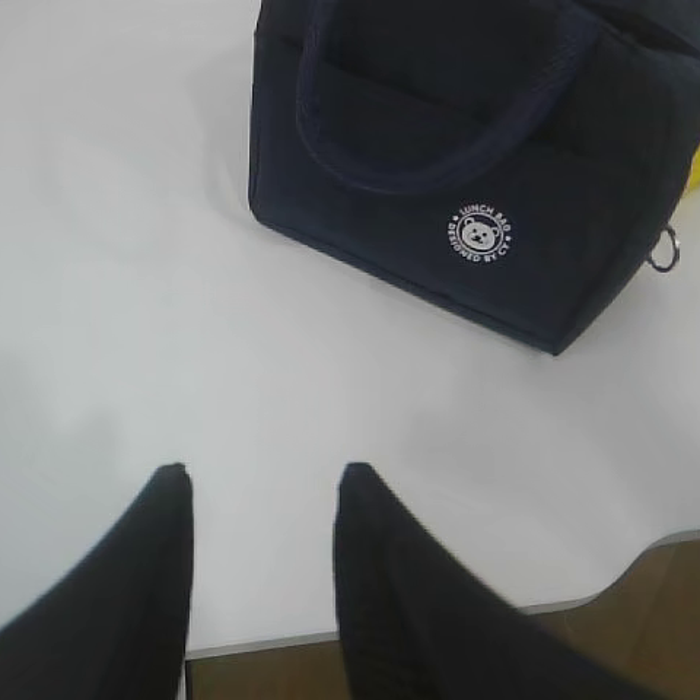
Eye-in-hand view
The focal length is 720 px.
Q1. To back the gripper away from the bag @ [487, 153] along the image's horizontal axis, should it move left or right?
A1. left

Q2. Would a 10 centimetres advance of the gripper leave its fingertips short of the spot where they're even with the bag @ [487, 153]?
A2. Yes

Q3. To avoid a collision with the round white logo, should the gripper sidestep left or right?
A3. left

